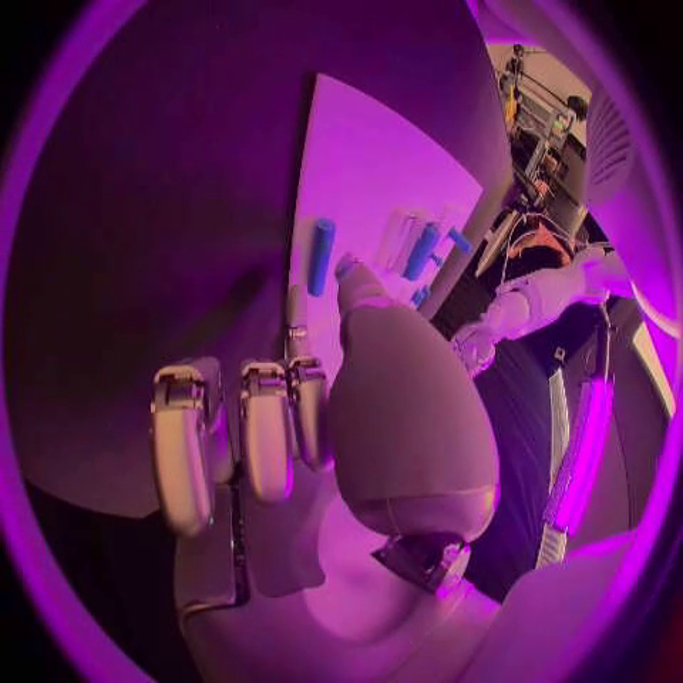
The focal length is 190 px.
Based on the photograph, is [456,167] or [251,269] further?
[456,167]

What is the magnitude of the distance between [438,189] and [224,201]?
0.232m

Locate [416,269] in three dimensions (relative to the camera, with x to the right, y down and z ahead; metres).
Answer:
(0.097, -0.070, 0.221)

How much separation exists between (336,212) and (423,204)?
0.417ft

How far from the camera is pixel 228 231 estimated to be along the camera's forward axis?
92mm

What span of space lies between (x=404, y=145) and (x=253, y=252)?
139mm

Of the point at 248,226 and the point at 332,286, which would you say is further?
the point at 332,286

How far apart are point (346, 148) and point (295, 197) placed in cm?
4.3

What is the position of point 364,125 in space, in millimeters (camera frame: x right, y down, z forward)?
(18, -113, 96)

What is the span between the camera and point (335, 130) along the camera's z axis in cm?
8.9

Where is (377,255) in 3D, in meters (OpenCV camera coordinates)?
(0.044, -0.075, 0.202)

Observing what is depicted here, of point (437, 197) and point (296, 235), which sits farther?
point (437, 197)

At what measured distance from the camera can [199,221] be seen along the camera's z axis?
0.076m

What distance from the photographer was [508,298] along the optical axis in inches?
13.46

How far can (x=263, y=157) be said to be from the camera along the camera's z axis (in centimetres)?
7.8

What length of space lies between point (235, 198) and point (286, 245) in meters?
0.049

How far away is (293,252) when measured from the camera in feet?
0.432

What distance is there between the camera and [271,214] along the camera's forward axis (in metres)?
0.104

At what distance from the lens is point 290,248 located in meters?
0.131

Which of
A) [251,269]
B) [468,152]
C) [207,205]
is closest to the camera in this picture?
[207,205]

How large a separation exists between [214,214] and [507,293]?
21.38 inches

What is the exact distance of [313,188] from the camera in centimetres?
10.8

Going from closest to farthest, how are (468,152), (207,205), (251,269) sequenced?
(207,205) < (251,269) < (468,152)
